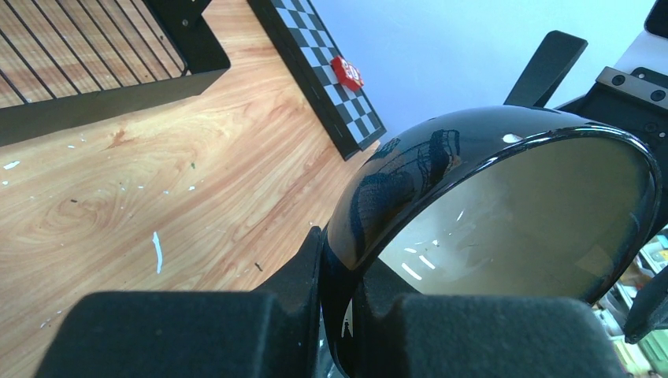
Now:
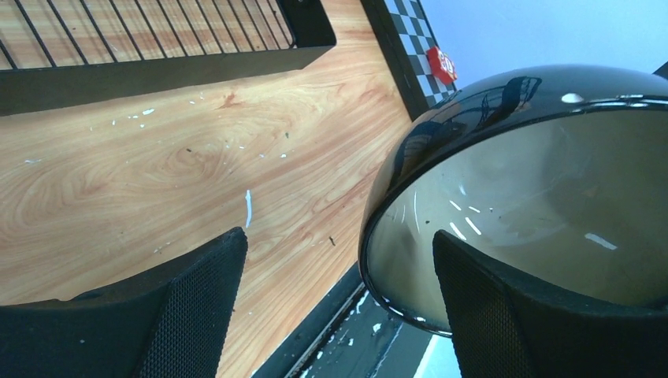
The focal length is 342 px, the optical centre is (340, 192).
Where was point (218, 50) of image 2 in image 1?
[95, 86]
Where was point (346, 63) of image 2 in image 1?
[249, 82]
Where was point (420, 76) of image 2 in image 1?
[327, 87]
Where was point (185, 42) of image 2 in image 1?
[51, 80]
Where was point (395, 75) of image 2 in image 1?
[303, 87]
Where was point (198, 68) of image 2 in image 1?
[72, 110]
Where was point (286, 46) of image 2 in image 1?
[177, 72]
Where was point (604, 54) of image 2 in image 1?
[486, 51]
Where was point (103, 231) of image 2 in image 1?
out of view
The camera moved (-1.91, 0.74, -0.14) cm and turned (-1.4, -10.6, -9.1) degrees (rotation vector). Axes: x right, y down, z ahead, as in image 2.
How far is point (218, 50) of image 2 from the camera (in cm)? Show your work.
In image 1: (95, 86)
Lens distortion: small
Corrected for the turn = (95, 86) rotated by (1.4, 10.6, 9.1) degrees = (196, 58)
Shift in x = 196 - 218 = -22 px
Pixels from centre = 196 - 340 = -144 px
Depth = (focal length · move right - pixels from centre · move ahead) / shift = (342 · (-1.91) - (-144) · (-0.14)) / (-22) = (-653.22 - 20.16) / (-22) = -673.38 / (-22) = 30.6 cm
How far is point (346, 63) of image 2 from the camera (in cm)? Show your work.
In image 1: (249, 82)
Lens distortion: small
Corrected for the turn = (249, 82) rotated by (1.4, 10.6, 9.1) degrees = (332, 68)
Shift in x = 332 - 346 = -14 px
Pixels from centre = 332 - 340 = -8 px
Depth = (focal length · move right - pixels from centre · move ahead) / shift = (342 · (-1.91) - (-8) · (-0.14)) / (-14) = (-653.22 - 1.12) / (-14) = -654.34 / (-14) = 46.7 cm
